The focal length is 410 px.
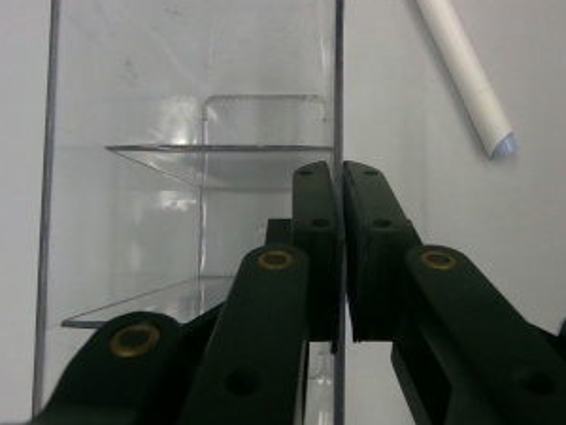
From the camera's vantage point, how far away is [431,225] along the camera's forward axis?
0.583ft

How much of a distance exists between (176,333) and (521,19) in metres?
0.20

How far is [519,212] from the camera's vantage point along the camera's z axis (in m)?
0.17

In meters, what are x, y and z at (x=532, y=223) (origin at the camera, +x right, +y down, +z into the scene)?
(0.110, 0.005, 0.173)

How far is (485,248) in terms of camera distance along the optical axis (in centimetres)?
17.4

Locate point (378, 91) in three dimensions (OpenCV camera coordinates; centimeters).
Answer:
(4.3, -5.5, 18.4)

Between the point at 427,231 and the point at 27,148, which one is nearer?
the point at 427,231

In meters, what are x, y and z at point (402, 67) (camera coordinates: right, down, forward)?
(0.055, -0.066, 0.184)

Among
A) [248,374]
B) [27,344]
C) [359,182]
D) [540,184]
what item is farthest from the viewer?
[27,344]

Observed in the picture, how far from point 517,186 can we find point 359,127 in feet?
0.24

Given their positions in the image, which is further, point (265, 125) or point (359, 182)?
point (265, 125)

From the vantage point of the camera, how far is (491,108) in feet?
0.55

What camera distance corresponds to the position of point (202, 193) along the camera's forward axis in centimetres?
19.6

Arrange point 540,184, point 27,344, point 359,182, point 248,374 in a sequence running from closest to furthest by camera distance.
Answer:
point 248,374, point 359,182, point 540,184, point 27,344

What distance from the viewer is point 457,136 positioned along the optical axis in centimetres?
17.9

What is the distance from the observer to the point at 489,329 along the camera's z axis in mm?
59

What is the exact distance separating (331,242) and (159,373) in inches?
1.63

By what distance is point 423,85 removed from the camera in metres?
0.18

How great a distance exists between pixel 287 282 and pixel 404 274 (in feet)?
0.07

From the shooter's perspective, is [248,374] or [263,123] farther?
[263,123]

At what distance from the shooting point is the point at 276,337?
60 millimetres

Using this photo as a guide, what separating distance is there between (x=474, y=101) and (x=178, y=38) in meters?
0.14

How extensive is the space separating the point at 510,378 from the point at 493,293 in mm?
19
